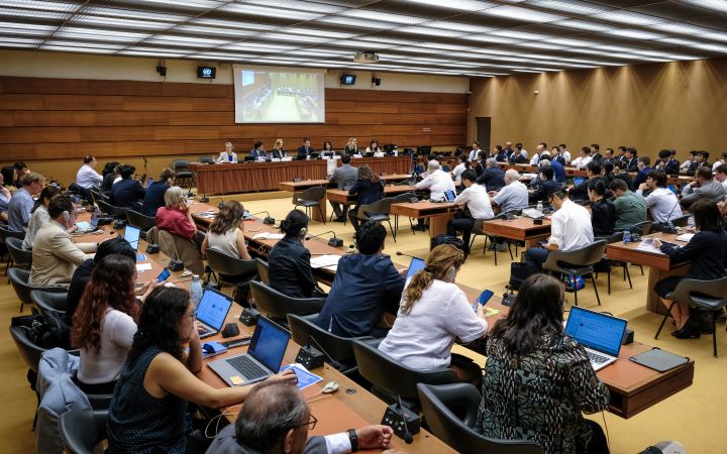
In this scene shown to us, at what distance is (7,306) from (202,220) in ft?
8.14

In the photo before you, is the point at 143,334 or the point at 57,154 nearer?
the point at 143,334

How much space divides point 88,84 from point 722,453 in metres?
14.4

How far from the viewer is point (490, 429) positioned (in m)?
2.34

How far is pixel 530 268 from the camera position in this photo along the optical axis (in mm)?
5871

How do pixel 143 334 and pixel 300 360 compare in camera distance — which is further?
pixel 300 360

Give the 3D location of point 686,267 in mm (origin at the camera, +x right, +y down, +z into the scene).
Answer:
(3399, 431, 5758)

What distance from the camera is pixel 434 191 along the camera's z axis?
8.59m

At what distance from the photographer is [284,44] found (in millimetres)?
11195

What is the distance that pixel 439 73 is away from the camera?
60.9 ft

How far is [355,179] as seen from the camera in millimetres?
10242

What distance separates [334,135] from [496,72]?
574 centimetres

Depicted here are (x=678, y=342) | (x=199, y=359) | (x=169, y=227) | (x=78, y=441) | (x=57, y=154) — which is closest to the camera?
(x=78, y=441)

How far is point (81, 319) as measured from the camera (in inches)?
107

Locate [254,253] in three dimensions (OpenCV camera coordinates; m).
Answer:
(-1.23, 0.30, 6.19)

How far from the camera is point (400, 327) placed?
118 inches

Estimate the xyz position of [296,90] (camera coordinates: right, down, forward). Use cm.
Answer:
(-203, -414, 1653)

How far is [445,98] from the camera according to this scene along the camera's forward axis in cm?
2030

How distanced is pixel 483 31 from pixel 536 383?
8.48m

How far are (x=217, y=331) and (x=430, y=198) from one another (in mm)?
5802

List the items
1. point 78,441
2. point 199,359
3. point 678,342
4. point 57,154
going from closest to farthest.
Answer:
1. point 78,441
2. point 199,359
3. point 678,342
4. point 57,154

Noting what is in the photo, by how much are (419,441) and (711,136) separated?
612 inches

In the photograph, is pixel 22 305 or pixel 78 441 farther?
pixel 22 305
